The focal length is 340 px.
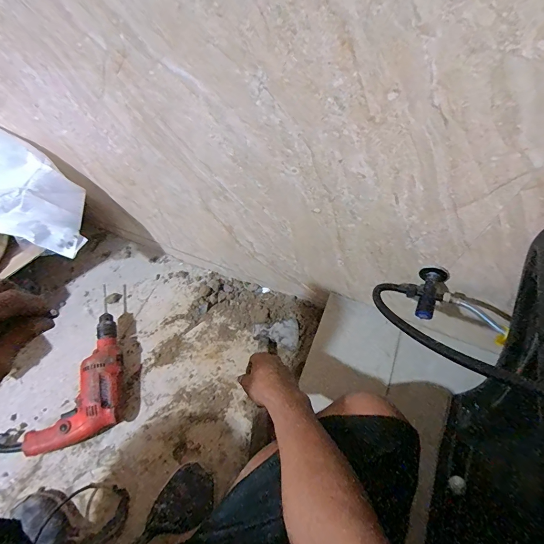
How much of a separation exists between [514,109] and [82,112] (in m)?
0.652

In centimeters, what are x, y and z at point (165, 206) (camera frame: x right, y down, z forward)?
(-23.0, -14.3, 74.1)

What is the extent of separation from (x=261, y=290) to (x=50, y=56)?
1.973ft

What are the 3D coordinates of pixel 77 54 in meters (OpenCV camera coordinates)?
(-0.289, -0.324, 0.506)

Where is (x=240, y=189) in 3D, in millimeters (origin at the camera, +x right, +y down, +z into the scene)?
(-56, -147, 605)

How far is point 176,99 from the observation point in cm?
50.6

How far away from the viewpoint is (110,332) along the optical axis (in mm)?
762

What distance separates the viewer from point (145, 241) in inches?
36.42

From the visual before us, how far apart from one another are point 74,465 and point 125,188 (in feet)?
1.878

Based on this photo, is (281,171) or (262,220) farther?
(262,220)

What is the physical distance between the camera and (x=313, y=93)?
1.405ft

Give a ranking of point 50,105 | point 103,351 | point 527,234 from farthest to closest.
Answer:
point 103,351
point 50,105
point 527,234

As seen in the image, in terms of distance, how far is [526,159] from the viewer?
0.395 metres

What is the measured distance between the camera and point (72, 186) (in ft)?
2.378

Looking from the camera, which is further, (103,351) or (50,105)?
(103,351)

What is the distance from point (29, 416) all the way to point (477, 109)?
3.077 ft

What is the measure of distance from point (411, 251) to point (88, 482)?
0.736m

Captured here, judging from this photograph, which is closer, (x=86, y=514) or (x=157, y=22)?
(x=157, y=22)

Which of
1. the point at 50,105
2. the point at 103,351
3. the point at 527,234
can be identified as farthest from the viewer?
the point at 103,351

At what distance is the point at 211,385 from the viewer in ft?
2.520

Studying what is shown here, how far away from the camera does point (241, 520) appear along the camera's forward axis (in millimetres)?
447

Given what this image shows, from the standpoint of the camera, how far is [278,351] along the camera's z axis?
0.801 metres

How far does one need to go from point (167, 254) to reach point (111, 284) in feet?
0.511
